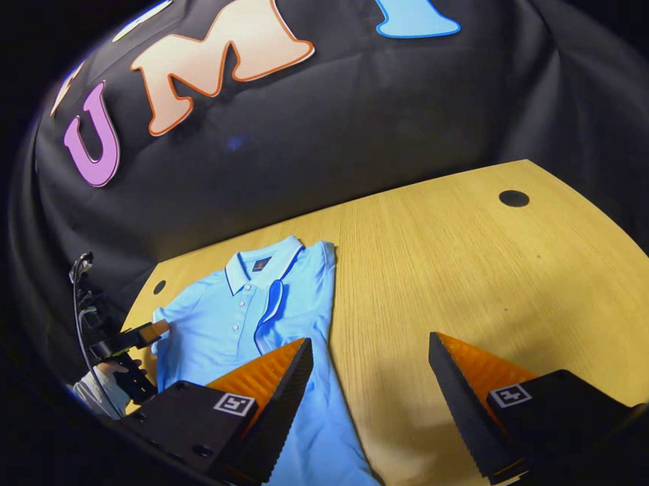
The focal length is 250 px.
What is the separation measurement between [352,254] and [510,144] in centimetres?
48.6

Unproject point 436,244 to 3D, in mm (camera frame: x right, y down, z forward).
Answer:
(160, 4, 315)

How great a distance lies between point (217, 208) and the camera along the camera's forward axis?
0.52 m

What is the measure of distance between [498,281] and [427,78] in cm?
40.9

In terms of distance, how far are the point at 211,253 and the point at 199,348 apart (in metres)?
0.30

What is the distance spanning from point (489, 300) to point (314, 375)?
8.62 inches

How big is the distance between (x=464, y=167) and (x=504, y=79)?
0.894ft

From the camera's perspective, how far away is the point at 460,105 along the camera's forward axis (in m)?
0.34

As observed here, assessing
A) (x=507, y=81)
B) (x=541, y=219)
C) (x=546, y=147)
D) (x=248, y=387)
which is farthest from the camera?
(x=546, y=147)

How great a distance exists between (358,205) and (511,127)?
1.416ft

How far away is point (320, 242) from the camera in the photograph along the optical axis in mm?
386

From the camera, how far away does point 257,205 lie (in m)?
0.51

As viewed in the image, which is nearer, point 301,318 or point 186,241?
point 301,318

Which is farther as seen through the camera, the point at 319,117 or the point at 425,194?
the point at 425,194

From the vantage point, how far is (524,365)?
0.14 m

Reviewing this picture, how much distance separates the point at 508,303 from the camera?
19.9 cm

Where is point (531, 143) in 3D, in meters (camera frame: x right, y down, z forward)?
(0.500, -0.290, 0.376)

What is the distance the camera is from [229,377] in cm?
9.3

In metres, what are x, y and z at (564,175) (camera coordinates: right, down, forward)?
(0.701, -0.235, 0.410)

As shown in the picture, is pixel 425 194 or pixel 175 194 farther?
pixel 175 194

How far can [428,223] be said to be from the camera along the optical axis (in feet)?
1.17

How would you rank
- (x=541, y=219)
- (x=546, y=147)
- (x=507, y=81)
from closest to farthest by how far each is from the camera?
(x=541, y=219) → (x=507, y=81) → (x=546, y=147)

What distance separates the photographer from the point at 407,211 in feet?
1.32
